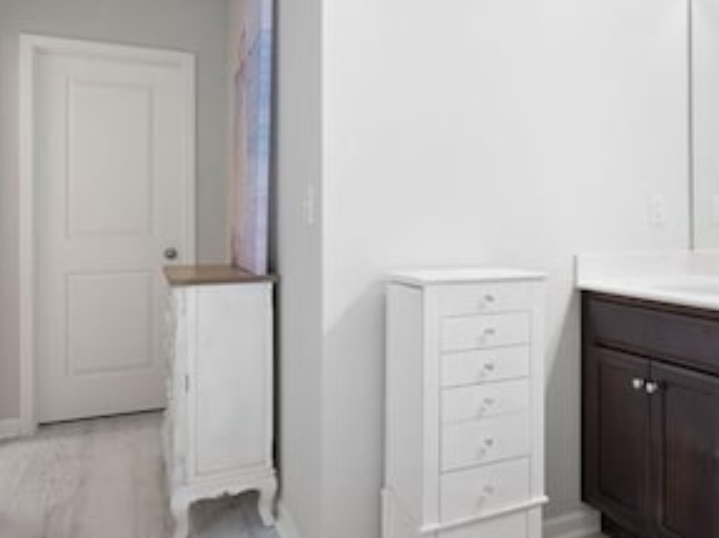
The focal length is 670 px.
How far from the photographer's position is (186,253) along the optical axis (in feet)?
14.0

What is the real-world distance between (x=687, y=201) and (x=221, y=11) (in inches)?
121

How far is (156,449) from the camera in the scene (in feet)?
12.0

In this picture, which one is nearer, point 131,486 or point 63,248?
point 131,486

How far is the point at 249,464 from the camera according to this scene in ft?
8.56

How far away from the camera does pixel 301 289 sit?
7.37 ft

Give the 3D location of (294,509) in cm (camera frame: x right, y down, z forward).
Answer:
(-19, 80, 241)

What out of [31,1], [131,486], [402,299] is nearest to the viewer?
[402,299]

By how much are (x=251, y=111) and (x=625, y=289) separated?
169 centimetres

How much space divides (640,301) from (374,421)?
2.92 ft

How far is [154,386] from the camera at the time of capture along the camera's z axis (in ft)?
14.2

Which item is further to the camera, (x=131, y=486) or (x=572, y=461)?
(x=131, y=486)

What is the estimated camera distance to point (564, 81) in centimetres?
220

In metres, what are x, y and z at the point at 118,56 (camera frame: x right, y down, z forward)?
(-1.30, -1.21, 4.08)

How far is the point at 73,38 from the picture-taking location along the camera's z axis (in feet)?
13.1

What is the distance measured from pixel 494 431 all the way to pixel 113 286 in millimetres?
2937

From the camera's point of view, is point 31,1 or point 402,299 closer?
point 402,299

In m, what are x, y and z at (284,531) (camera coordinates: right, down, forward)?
(-0.23, 0.91, 2.52)

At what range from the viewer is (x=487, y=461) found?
72.8 inches

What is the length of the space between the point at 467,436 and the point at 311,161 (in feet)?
3.06

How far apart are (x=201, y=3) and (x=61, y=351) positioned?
2140 millimetres

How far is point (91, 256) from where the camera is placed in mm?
4162

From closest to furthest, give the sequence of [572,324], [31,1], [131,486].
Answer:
[572,324]
[131,486]
[31,1]
